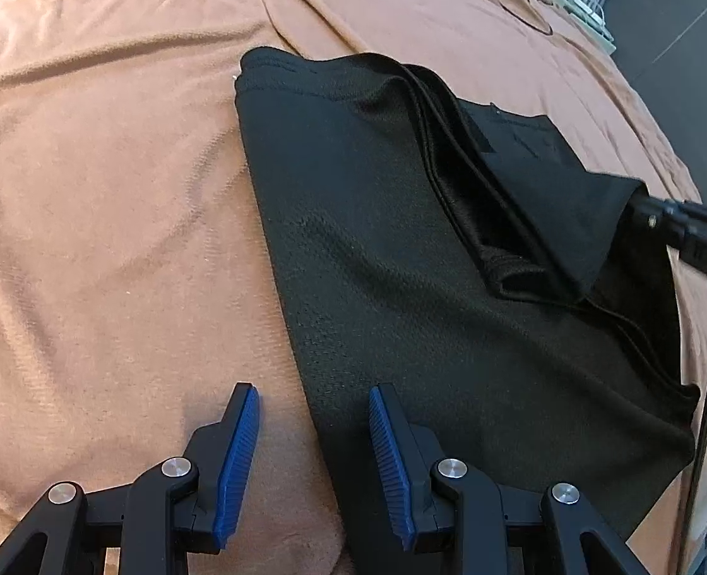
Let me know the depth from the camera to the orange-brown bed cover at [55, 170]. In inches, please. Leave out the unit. 4.6
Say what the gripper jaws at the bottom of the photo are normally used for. Grasping and holding objects
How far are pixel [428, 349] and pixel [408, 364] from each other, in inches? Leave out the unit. 0.4
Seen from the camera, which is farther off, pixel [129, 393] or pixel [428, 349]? pixel [428, 349]
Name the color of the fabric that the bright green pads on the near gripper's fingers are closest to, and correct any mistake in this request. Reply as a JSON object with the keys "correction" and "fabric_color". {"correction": "The pads on the near gripper's fingers are blue, not bright green.", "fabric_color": "black"}
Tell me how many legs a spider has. A spider has eight legs.
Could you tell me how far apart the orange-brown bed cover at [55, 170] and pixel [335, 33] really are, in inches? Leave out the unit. 8.0
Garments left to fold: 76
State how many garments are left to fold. 76 garments
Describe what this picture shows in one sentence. A gripper with blue-padded fingers is positioned over a black piece of clothing lying on a peach-brown cover, while another black device at the right holds part of the cloth.
